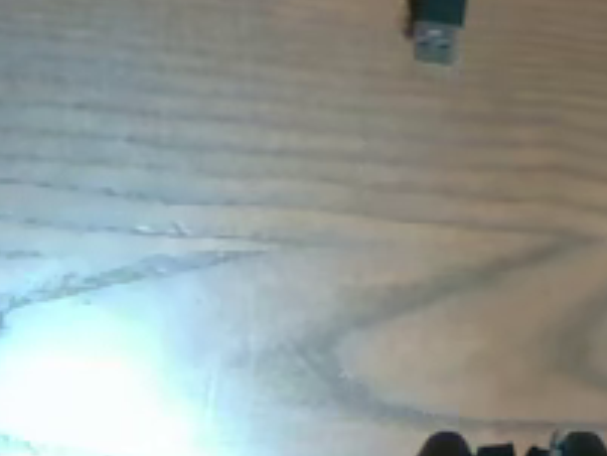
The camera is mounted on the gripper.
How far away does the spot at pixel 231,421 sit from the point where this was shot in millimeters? 322 mm
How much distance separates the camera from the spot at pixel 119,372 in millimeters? 306 mm
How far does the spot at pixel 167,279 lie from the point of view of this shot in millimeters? 299 mm
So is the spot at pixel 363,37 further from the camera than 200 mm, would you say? yes
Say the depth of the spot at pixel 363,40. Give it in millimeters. 289 mm
